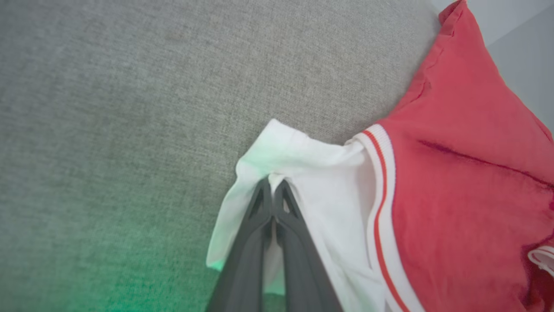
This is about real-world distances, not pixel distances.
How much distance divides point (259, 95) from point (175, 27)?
0.050 m

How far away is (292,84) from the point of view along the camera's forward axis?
114mm

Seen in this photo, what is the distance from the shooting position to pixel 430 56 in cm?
17.4

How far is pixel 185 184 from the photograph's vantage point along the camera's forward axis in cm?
8.5

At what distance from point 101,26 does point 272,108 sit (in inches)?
3.16

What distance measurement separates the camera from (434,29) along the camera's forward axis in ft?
0.696

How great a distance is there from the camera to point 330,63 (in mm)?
129

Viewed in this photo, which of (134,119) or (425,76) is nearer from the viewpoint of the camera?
(134,119)

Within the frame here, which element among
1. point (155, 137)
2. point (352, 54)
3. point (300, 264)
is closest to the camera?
point (300, 264)

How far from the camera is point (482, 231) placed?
0.512 feet

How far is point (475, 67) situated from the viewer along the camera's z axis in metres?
0.196

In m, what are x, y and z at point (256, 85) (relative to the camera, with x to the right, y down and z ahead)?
(-0.010, -0.040, 0.106)

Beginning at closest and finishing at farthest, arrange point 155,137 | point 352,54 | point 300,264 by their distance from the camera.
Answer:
point 300,264
point 155,137
point 352,54

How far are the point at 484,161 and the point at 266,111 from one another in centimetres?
19.6

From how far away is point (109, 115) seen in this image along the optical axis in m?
0.079

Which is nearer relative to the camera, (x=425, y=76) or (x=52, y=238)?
(x=52, y=238)

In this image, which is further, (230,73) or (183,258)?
(230,73)

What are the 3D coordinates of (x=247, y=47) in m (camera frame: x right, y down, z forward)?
(-0.015, -0.061, 0.109)

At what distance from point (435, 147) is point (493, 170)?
0.271ft

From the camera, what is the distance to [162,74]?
90 mm

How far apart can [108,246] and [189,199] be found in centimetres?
3.1

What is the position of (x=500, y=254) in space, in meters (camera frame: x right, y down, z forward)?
(0.176, 0.070, 0.157)

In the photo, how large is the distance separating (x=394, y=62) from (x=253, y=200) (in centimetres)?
15.0
